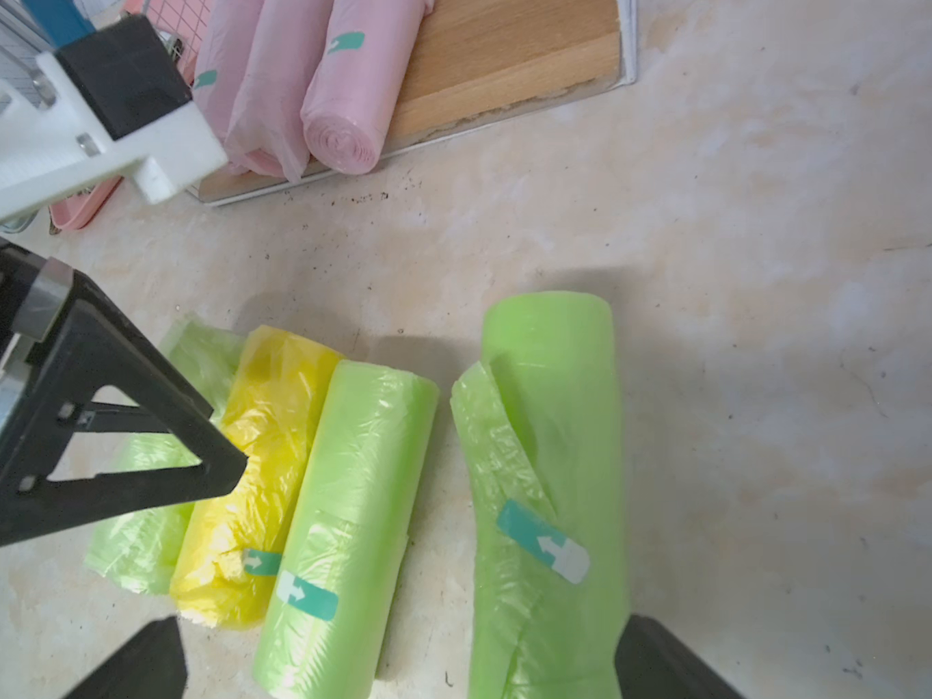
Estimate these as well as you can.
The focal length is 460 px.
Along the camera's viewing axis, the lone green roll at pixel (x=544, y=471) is 6 inches out.
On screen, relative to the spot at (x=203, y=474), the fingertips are lower.
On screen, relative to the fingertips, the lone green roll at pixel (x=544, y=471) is higher.
